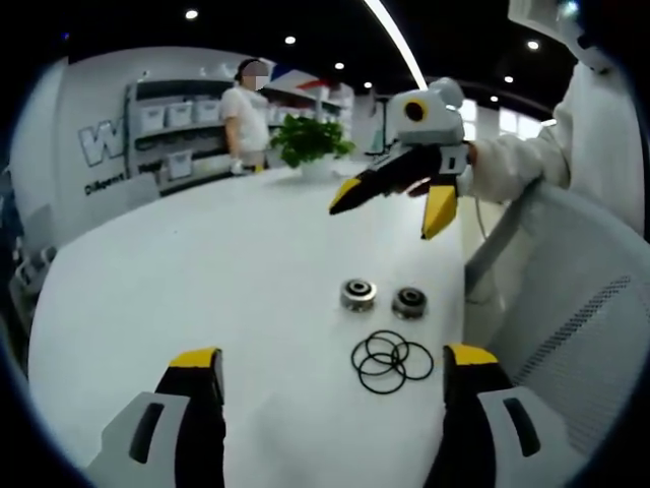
> depth of the point at (188, 137) relative to the wheels located at (356, 294), how much more
Answer in a sentence.
Along the optical axis, the point at (188, 137) is offset behind the wheels located at (356, 294) by 1649 millimetres.
> Does the person located at (247, 117) sit beyond the 540 millimetres mark from the camera? Yes or no?
Yes
> how far is the person located at (247, 117) from the wheels located at (356, 294) in real life
Answer in a sentence.
The wheels located at (356, 294) and the person located at (247, 117) sit about 1418 millimetres from each other.
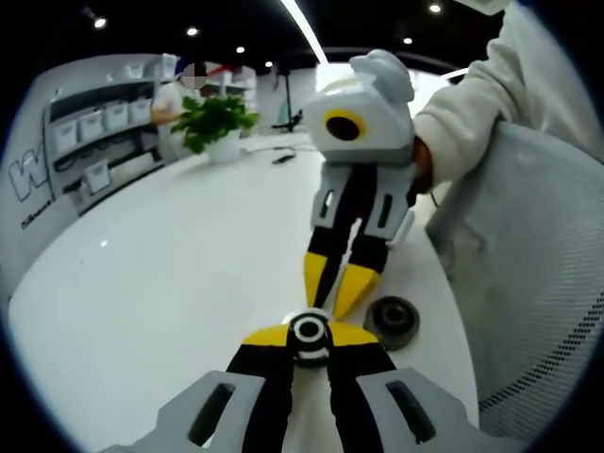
> depth of the point at (275, 205) relative to the wheel located at (310, 330), how much more
Answer in a sentence.
Along the optical axis, the point at (275, 205) is offset behind the wheel located at (310, 330) by 211 millimetres.
> Does the point at (234, 303) sit beyond the 410 millimetres mark from the camera? Yes or no?
No
> how far is the point at (275, 205) from the wheel located at (310, 330) in real life
Answer in a sentence.
The wheel located at (310, 330) and the point at (275, 205) sit about 245 millimetres from each other.
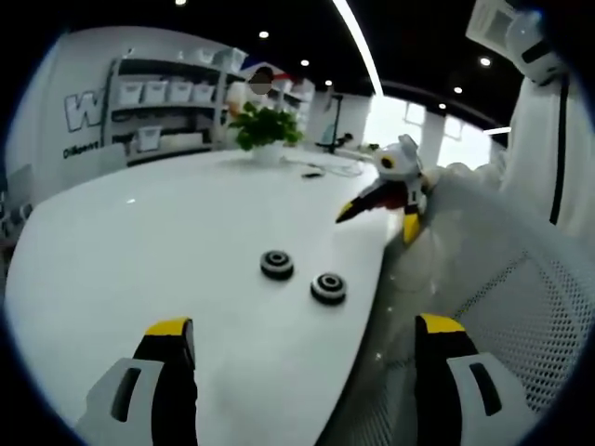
> depth of the potted plant located at (265, 130) relative to the point at (353, 356), how much more
Answer in a sentence.
Along the optical axis, the potted plant located at (265, 130) is offset behind the point at (353, 356) by 633 millimetres.
> Does the point at (434, 216) sit beyond the 580 millimetres mark from the camera? Yes or no?
No
> how far is the point at (353, 356) from the potted plant located at (265, 130) in real life
Answer in a sentence.
The potted plant located at (265, 130) and the point at (353, 356) sit about 869 millimetres from each other.
